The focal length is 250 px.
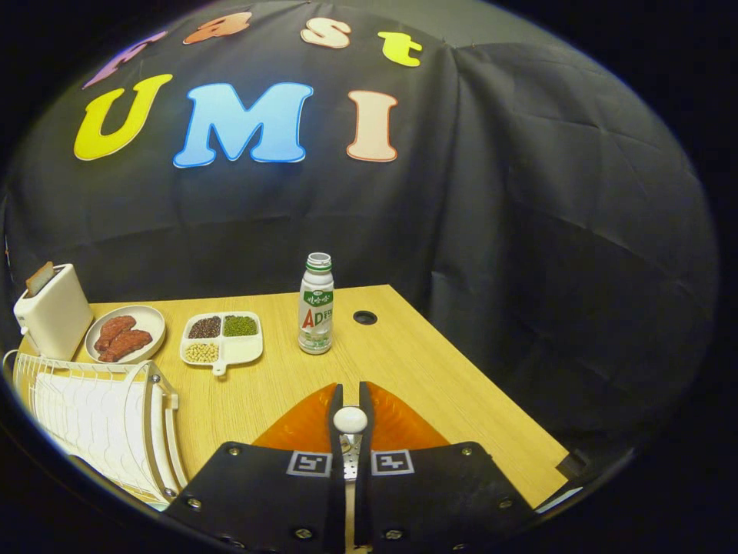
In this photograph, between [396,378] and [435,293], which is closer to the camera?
[396,378]

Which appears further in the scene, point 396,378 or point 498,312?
point 498,312

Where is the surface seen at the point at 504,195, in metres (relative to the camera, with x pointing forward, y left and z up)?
(0.666, -0.425, 0.295)

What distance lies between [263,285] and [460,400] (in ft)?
2.021

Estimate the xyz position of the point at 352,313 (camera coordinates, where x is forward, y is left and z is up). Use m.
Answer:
(0.559, 0.037, -0.094)

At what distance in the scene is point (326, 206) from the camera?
27.87 inches

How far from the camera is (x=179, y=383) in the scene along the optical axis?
274mm

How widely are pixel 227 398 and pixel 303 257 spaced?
20.66 inches

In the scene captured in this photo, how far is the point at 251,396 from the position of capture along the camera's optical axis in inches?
11.63

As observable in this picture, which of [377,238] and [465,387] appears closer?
[465,387]

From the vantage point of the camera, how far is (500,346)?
725mm

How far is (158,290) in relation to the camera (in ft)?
1.709

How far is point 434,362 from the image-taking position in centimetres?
43.3

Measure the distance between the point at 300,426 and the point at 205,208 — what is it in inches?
25.91

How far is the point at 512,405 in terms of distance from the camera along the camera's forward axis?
324 mm

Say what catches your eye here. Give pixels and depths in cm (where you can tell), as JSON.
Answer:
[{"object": "wooden table", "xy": [441, 399], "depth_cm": 34.2}, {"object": "spoon", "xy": [349, 421], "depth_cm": 9.2}, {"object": "white wire dish rack", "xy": [95, 419]}, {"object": "white toaster", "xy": [54, 313]}, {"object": "white drink bottle", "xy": [315, 305], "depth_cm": 36.0}]

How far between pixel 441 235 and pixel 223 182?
2.427ft

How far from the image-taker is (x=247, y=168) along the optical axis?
21.68 inches
